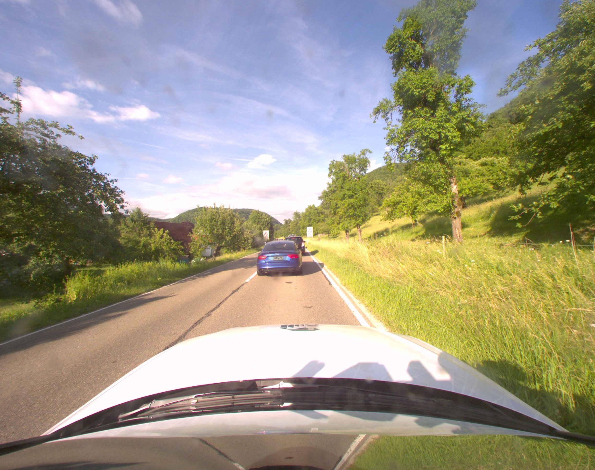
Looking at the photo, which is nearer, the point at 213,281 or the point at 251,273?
the point at 213,281

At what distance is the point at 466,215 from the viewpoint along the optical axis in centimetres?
1464

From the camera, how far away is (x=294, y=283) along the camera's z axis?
771 centimetres

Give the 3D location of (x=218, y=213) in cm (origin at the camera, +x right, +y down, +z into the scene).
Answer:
(-915, -243, 2710)

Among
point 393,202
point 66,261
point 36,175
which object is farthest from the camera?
point 393,202

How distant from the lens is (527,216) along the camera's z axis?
10.2 metres

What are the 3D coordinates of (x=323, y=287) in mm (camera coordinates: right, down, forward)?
(768, 1538, 6916)

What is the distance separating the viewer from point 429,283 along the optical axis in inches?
214

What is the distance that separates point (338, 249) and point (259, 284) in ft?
31.7

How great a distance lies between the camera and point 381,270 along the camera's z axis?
309 inches

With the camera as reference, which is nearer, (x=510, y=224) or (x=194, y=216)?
(x=510, y=224)

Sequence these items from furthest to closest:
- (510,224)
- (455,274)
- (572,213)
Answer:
(510,224) > (572,213) > (455,274)

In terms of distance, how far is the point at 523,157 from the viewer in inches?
251

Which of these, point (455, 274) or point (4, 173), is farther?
point (4, 173)

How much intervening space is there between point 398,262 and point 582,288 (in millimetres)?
4361

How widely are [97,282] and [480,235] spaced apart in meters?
18.9

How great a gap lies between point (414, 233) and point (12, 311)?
2383 cm

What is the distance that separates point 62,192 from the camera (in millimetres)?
7604

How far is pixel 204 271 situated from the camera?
12.4 meters

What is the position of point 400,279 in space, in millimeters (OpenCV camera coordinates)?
(2751, 1190, 6295)

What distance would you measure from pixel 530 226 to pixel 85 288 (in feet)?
61.2

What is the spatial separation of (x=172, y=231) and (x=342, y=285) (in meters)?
47.9

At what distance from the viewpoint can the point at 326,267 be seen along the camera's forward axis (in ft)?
37.1
